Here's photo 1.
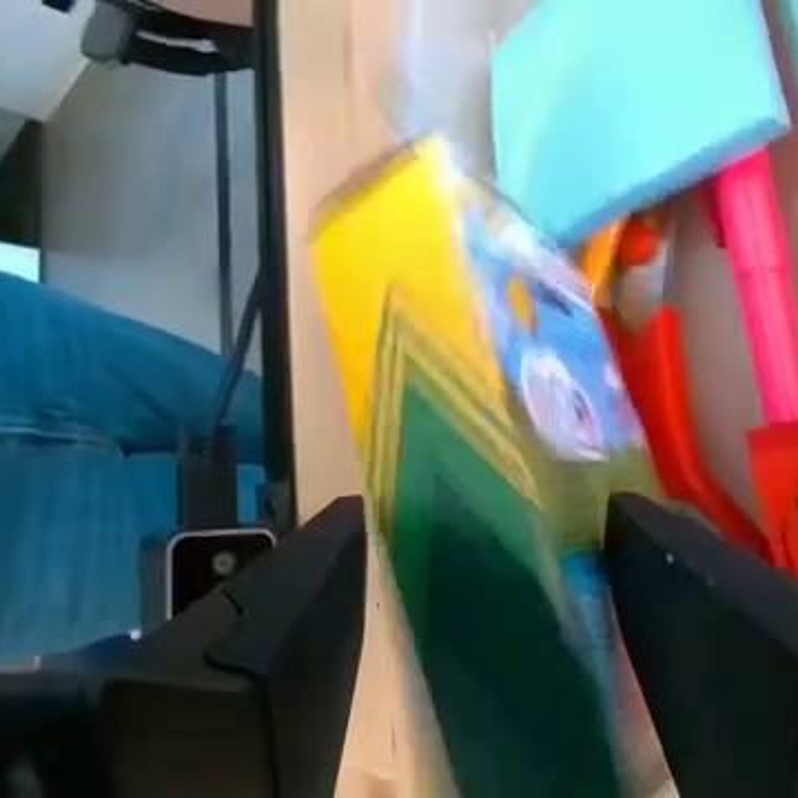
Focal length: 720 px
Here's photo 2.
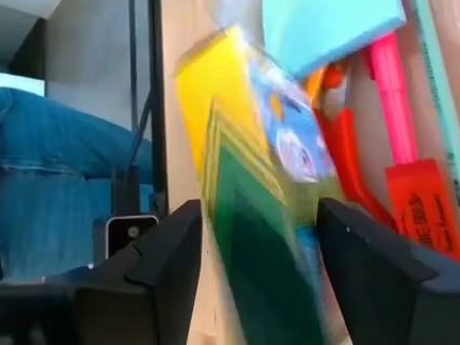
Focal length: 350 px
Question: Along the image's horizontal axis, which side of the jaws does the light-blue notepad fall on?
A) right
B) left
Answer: A) right

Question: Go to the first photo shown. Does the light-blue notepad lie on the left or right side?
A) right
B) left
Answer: A) right

